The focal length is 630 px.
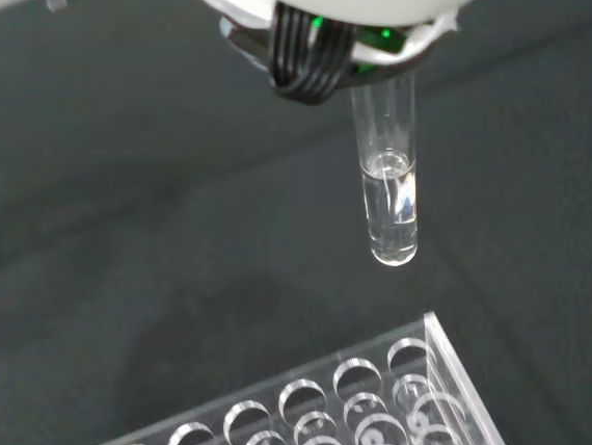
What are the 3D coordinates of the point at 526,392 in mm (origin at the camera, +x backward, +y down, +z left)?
(-321, 85, -115)

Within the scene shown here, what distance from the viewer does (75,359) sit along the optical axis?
0.38m

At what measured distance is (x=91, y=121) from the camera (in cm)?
51.5

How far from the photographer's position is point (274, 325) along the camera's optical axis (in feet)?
1.21

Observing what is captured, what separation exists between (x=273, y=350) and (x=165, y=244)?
0.11 meters

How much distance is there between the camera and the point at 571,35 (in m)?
0.47

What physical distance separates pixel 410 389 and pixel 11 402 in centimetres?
22.9

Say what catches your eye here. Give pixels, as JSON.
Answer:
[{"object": "test tube", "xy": [389, 197]}]

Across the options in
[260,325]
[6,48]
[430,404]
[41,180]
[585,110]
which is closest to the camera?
[430,404]

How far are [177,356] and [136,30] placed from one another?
34.1cm

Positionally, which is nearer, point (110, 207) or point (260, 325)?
point (260, 325)

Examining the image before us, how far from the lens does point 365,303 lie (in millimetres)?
368

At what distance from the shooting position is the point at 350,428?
316 mm

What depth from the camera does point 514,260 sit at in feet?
1.21

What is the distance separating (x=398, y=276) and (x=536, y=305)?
3.01 inches

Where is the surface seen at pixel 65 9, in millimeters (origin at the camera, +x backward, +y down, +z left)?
(-627, -209, 226)

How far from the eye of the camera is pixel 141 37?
57.4 cm

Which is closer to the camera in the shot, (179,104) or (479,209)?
(479,209)
